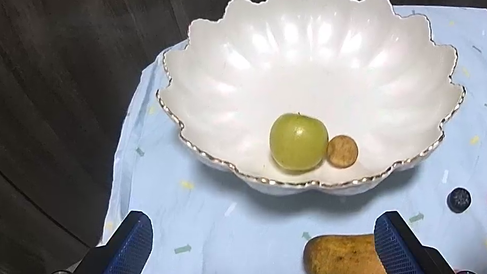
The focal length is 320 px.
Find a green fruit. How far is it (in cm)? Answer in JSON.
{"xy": [297, 138], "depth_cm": 24.4}
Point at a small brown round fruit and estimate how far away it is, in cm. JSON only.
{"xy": [343, 152], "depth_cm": 25.3}
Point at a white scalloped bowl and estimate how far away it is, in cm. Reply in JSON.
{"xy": [345, 62], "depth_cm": 35.9}
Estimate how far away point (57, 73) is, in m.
0.393
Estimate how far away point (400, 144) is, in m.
0.258
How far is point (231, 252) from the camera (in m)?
0.234
